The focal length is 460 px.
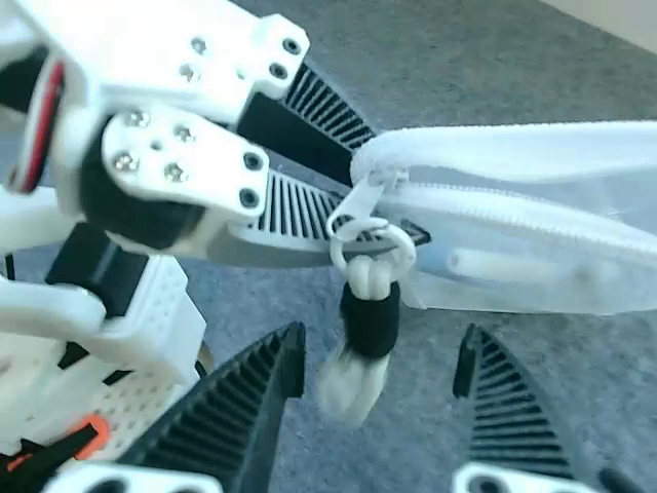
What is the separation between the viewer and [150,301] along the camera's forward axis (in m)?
0.21

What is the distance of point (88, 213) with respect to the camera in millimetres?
95

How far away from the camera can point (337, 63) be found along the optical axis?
46.8 centimetres

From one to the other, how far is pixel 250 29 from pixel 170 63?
31 mm

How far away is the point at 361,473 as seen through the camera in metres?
0.26

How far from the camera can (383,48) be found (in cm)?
47.9

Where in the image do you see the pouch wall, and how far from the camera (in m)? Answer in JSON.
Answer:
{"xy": [535, 230], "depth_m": 0.113}

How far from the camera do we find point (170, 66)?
93mm

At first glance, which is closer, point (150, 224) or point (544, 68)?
point (150, 224)

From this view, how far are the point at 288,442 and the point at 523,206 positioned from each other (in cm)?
20.9

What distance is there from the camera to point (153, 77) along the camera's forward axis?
0.293 feet

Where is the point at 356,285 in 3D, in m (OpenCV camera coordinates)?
(0.004, 0.010, 0.127)

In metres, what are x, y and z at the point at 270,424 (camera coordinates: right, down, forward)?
(-0.015, 0.038, 0.100)

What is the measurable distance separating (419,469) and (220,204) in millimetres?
218

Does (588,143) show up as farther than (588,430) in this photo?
No

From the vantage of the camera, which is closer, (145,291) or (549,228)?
(549,228)

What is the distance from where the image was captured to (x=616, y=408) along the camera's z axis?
268 mm

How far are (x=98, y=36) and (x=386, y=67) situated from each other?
16.16 inches
